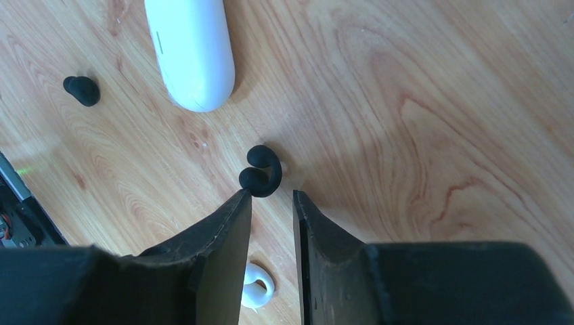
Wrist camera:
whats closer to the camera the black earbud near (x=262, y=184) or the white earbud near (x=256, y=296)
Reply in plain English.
Of the black earbud near (x=262, y=184) and the white earbud near (x=256, y=296), nearest the camera position is the black earbud.
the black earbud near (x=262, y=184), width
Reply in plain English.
The physical width of the black earbud near (x=262, y=184) comes out to 0.018 m.
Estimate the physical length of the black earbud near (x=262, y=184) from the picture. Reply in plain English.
The true length of the black earbud near (x=262, y=184), not its pixel size, is 0.025 m.
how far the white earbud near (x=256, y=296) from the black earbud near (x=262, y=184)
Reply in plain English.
The Euclidean distance from the white earbud near (x=256, y=296) to the black earbud near (x=262, y=184) measures 0.082 m.
